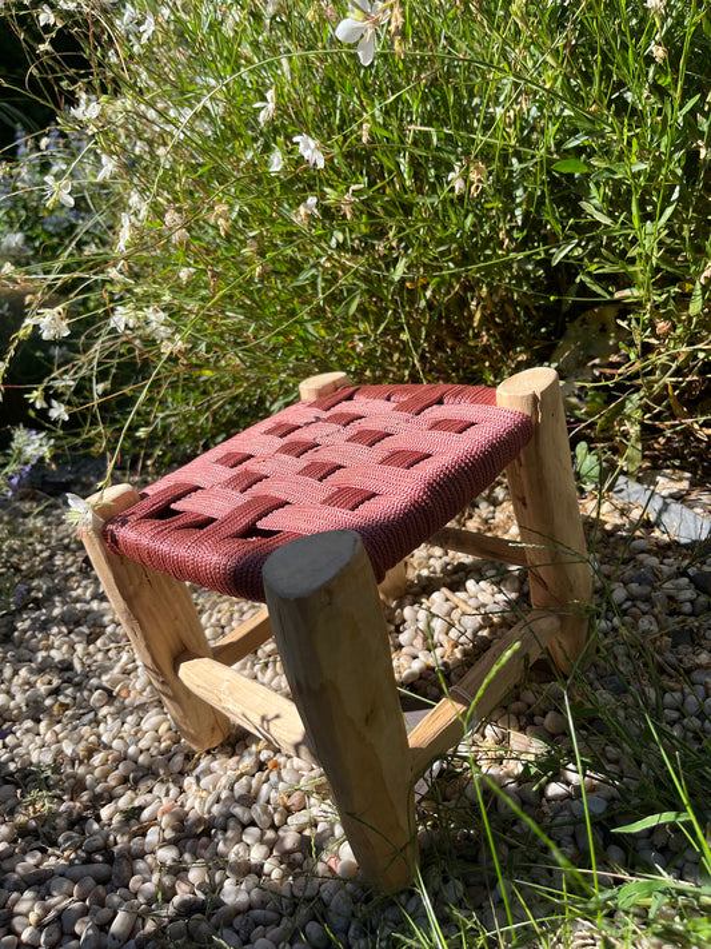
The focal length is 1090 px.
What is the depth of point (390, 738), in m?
0.676
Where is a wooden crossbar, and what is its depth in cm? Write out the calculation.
Position in the image: (247, 704)
Edge pixels: (179, 661), (315, 760)
Size in pixels = √((315 - 179)² + (760 - 661)²) = 168 px
True size ≈ 12.2 cm
Depth = focal length · true size / size in pixels = 1090 · 12.2 / 168 = 79.2 cm
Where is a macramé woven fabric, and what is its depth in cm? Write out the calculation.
Position in the image: (324, 481)
Edge pixels: (108, 545), (528, 421)
Size in pixels = √((528 - 108)² + (545 - 421)²) = 438 px
True size ≈ 30.5 cm
Depth = focal length · true size / size in pixels = 1090 · 30.5 / 438 = 75.9 cm
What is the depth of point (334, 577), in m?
0.605
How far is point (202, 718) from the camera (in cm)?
91.5
